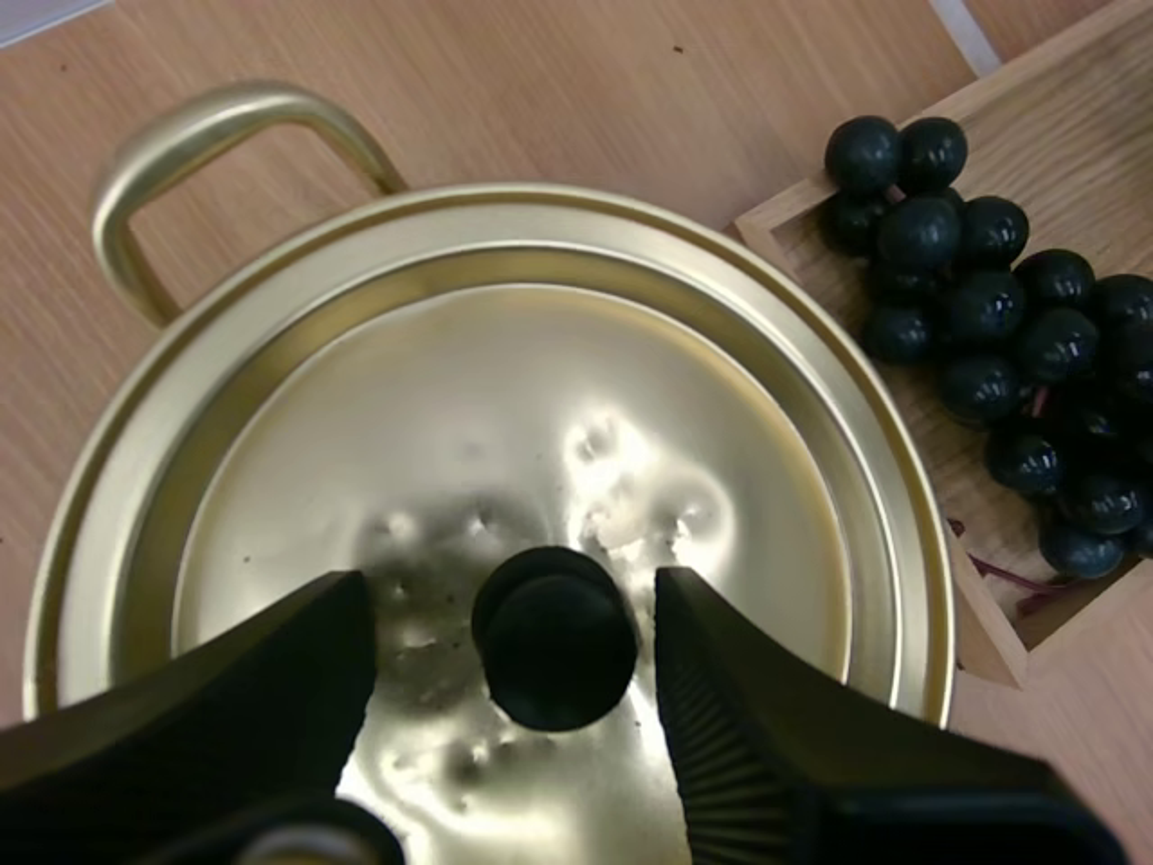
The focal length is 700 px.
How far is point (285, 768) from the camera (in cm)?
9.1
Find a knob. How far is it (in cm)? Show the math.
Pixel: (553, 638)
Opposite edges: (482, 660), (632, 616)
Size in pixels = sqrt((632 - 482)^2 + (660 - 616)^2) = 156 px
Actual size ≈ 2.4 cm
Distance from the camera = focal length * actual size / size in pixels = 700 * 2.4 / 156 = 10.8 cm
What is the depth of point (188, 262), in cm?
19.8
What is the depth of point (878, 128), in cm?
19.1
